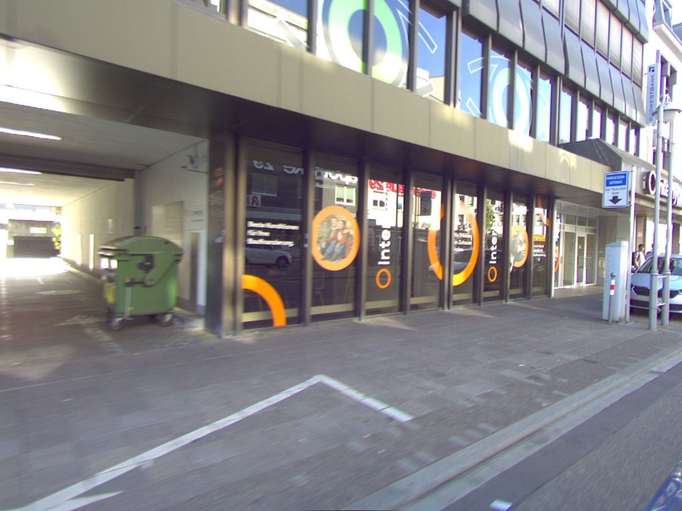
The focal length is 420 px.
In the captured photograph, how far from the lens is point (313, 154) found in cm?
753

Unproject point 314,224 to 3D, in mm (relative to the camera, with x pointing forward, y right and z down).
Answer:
(7342, -447, -521)

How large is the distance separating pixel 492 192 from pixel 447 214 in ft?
9.90

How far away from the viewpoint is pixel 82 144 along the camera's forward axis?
7853 mm

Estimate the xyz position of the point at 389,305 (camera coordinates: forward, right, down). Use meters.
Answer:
(9.02, 1.04, 1.04)

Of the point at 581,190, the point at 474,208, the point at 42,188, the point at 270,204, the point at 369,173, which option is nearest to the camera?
the point at 369,173

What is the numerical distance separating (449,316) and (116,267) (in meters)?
6.04

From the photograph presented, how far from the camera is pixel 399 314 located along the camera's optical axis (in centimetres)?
853

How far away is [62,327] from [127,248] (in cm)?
159

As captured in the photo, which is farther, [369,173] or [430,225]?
[430,225]

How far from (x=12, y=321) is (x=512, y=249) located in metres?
10.7

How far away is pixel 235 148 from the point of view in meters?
6.36

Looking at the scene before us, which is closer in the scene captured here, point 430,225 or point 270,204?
point 430,225

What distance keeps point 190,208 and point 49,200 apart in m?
18.1

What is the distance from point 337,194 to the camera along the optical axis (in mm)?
10656

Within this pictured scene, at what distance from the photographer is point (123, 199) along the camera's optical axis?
453 inches

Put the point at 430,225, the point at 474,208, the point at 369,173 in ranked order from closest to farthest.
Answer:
the point at 369,173 < the point at 430,225 < the point at 474,208

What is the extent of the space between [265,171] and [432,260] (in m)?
4.07

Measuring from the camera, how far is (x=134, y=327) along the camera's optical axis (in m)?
6.80

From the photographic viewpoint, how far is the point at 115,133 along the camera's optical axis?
6.93 metres

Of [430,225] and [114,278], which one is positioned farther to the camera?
[430,225]

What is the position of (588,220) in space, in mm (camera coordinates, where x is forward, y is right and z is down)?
(17768, 10633, -1450)

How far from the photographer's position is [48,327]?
6.74 m
